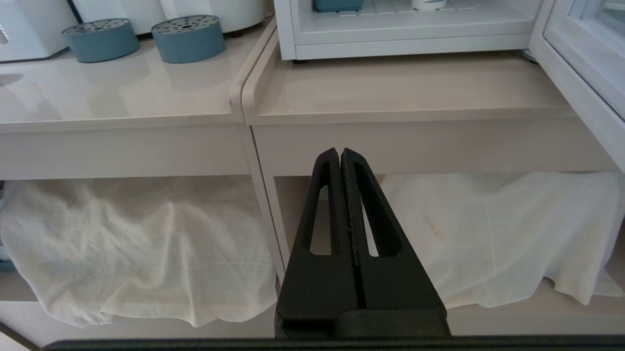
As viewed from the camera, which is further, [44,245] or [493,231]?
[44,245]

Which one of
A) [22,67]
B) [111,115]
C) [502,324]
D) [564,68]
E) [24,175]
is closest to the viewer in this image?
[564,68]

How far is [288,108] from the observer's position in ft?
1.279

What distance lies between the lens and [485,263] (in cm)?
64.4

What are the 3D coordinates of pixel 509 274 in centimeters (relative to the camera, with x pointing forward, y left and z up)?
(65.3, -41.2, -21.0)

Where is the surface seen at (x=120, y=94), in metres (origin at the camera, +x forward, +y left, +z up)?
(0.462, 0.282, 0.118)

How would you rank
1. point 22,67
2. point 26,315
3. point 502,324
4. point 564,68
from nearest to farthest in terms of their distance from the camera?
point 564,68 < point 22,67 < point 502,324 < point 26,315

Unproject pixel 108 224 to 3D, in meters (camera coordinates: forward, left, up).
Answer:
(0.712, 0.464, -0.112)

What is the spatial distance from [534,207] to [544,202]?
0.76 inches

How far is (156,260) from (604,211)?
3.017 feet

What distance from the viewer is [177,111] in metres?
0.403

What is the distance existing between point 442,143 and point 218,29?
42.8 cm

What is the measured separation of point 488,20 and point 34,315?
3.940ft

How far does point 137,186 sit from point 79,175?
0.252 m

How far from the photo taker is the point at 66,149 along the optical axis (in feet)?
1.460

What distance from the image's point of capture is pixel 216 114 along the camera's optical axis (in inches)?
15.36

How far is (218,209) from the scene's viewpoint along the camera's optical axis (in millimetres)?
695

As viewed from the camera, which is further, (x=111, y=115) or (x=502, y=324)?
(x=502, y=324)

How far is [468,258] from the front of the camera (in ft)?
2.126

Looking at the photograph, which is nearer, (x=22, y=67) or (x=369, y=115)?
(x=369, y=115)

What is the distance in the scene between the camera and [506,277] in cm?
65.5

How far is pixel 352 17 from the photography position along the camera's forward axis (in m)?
0.484

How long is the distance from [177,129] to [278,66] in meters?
0.184
